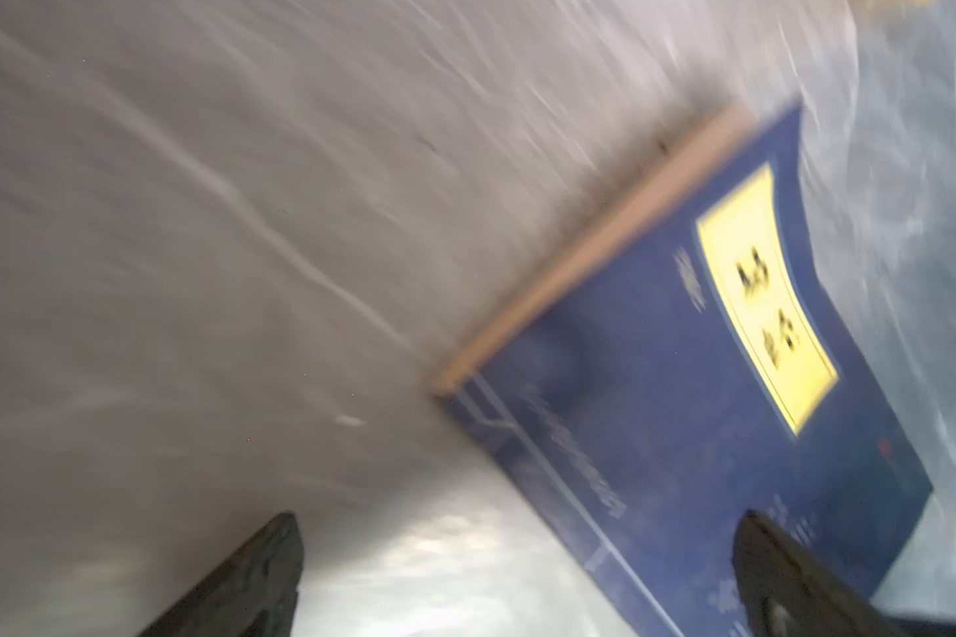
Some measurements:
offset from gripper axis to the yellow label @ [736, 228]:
7.4 cm to the right, 3.7 cm up
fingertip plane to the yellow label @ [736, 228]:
7.8 cm
